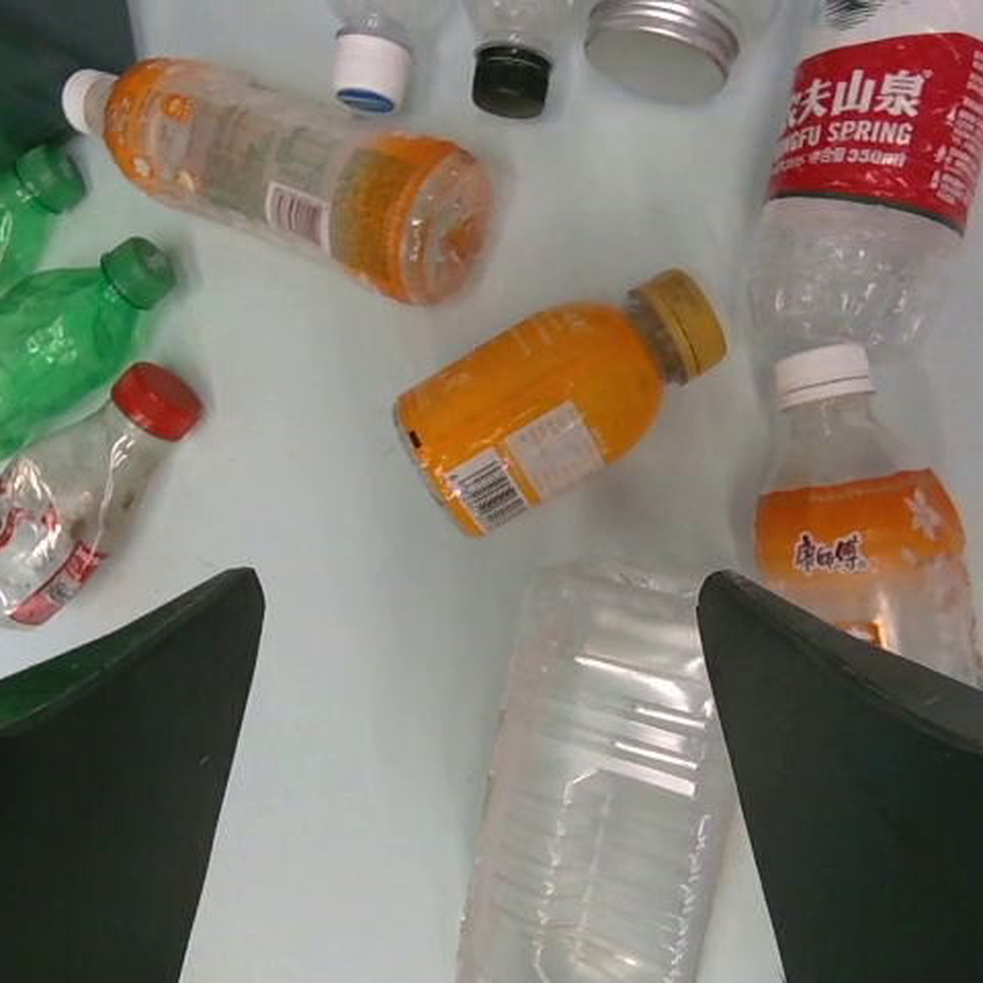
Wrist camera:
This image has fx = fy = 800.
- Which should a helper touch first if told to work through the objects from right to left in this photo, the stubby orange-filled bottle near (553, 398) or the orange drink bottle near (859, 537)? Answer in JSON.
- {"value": "the orange drink bottle"}
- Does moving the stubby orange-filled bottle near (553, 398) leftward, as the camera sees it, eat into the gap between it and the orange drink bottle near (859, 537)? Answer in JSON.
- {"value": "no"}
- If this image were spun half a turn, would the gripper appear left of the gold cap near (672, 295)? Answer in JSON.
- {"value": "no"}
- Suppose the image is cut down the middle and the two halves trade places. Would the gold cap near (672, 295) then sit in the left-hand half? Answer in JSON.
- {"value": "yes"}
